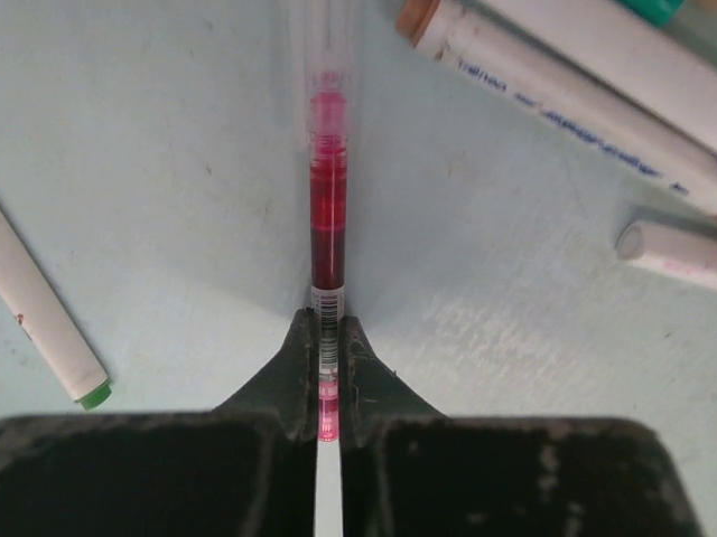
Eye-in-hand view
Where along the depth axis is the spot at pixel 605,107, counting from the camera? Report lengths in mm.
Answer: 110 millimetres
The spot at pixel 269,120 is how far from the camera? Report lengths in mm.
Answer: 127 millimetres
Compare the spot at pixel 560,333 with the spot at pixel 629,103: which one is closer to the camera?
Answer: The spot at pixel 629,103
